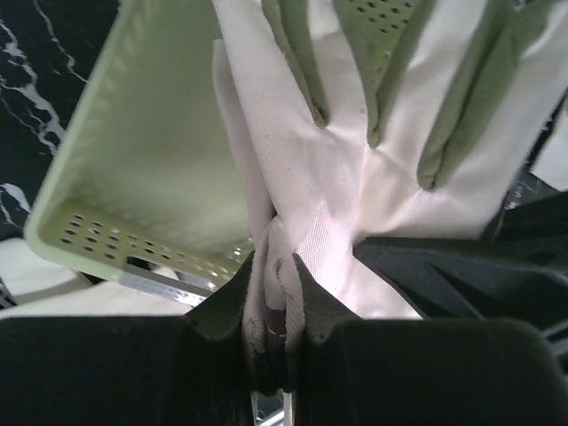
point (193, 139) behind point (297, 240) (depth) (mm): 156
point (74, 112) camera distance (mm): 275
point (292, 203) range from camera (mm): 146
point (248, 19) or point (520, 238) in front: point (248, 19)
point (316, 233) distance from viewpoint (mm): 156
